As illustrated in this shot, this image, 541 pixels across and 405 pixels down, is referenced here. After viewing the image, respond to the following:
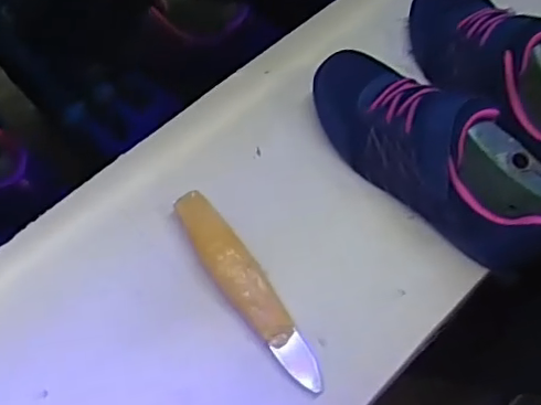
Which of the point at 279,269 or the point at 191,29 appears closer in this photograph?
the point at 279,269

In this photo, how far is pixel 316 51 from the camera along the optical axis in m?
0.597

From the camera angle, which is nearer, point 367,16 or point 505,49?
point 505,49

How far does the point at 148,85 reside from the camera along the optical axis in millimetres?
626

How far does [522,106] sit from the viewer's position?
0.507 m

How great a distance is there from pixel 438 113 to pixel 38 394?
1.100ft

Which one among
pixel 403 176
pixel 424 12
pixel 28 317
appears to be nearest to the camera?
pixel 28 317

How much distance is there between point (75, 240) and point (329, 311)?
19.5cm

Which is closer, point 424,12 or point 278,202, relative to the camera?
point 278,202

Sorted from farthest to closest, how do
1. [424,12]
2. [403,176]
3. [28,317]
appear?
[424,12], [403,176], [28,317]

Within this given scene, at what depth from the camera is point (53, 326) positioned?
452 millimetres

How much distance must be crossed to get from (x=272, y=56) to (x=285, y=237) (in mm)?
183

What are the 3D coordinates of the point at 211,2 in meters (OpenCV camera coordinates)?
(-0.056, -0.188, 0.603)

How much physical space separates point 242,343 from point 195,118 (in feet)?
0.664

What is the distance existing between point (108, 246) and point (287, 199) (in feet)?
0.464

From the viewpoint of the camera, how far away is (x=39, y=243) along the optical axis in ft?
1.579

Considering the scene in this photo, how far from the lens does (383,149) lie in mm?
508

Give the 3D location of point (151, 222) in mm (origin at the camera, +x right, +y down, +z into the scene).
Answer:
(-92, 15, 503)

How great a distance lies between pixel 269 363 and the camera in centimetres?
44.9

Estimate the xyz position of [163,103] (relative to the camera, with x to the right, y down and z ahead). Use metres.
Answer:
(-0.104, -0.097, 0.626)

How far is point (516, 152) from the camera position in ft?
1.493

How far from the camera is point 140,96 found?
62.9 centimetres

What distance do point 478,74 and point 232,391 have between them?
31.2 centimetres
